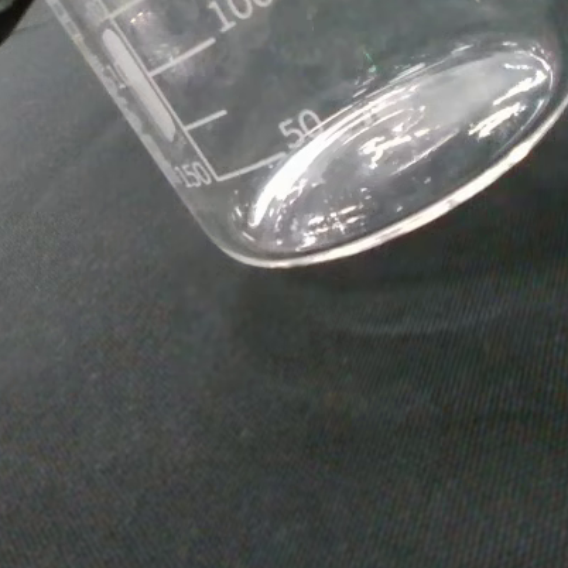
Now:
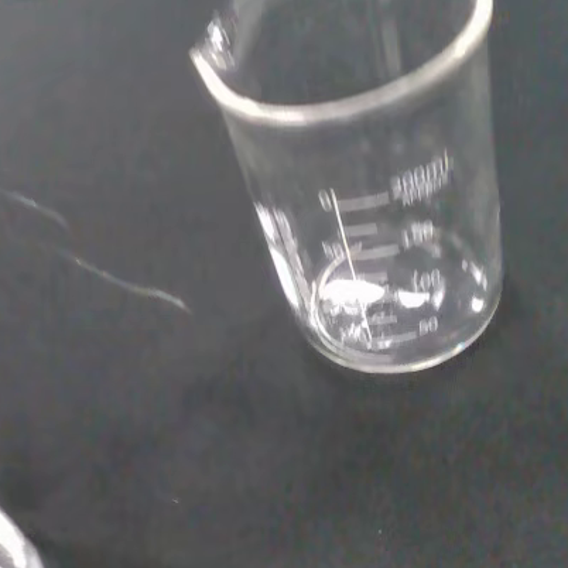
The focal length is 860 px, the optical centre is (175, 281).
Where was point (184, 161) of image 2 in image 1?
[38, 157]
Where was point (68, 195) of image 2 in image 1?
out of view
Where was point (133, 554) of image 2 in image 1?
out of view
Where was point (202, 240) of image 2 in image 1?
[21, 226]
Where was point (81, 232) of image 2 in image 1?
out of view
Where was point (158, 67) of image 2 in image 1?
[54, 87]
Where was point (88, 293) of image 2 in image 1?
out of view
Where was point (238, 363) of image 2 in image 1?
out of view
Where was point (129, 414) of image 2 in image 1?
out of view
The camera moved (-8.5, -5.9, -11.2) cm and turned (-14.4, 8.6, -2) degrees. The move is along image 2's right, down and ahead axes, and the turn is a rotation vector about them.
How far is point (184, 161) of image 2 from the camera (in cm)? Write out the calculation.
Match in image 1: (38, 157)
Lens distortion: small
Corrected for the turn = (38, 157) rotated by (14.4, -8.6, 2) degrees = (-106, -95)
Shift in x = -106 − 184 = -290 px
Pixels from centre = -106 − 175 = -281 px
Depth = (focal length × move right − pixels from centre × move ahead) ÷ shift = (860 × (-8.5) − (-281) × (-11.2)) ÷ (-290) = (-7310 − 3147.2) ÷ (-290) = -10457.2 ÷ (-290) = 36.1 cm
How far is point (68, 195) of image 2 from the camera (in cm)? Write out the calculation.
Match in image 1: out of view, so can't triangulate
Depth by eye ≈ 37.3 cm
